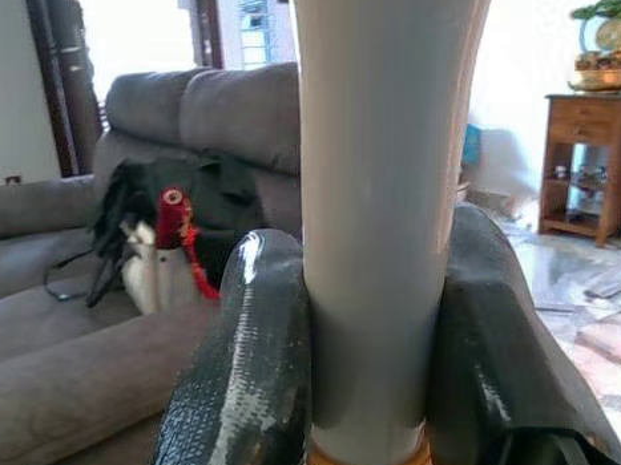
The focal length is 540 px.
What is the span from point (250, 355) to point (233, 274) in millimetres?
18

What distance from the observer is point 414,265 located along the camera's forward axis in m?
0.070

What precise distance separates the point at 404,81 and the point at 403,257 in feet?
0.072

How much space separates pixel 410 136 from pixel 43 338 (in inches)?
39.62

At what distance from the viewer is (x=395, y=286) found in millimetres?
70

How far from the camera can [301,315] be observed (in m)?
0.070

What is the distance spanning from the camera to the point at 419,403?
8.3 centimetres

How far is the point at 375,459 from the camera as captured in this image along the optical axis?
0.087 metres

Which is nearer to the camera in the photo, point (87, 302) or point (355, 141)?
point (355, 141)

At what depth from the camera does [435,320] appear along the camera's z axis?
0.252ft

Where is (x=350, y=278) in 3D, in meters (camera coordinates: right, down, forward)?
(0.005, 0.006, 0.071)

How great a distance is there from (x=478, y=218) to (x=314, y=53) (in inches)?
1.83

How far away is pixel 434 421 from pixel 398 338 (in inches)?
0.54

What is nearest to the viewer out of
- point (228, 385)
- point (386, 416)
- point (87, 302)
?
point (228, 385)

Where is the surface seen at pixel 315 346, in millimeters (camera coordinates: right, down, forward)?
(1, 17, 80)

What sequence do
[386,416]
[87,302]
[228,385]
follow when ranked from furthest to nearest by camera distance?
[87,302] → [386,416] → [228,385]

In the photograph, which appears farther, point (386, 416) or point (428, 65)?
point (386, 416)

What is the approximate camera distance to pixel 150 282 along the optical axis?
946 mm

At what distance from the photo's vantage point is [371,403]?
81mm

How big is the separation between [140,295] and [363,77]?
38.82 inches

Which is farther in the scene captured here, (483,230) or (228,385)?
(483,230)

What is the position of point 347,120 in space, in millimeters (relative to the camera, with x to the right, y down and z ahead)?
(4, -13, 64)

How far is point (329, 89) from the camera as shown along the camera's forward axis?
6.4cm
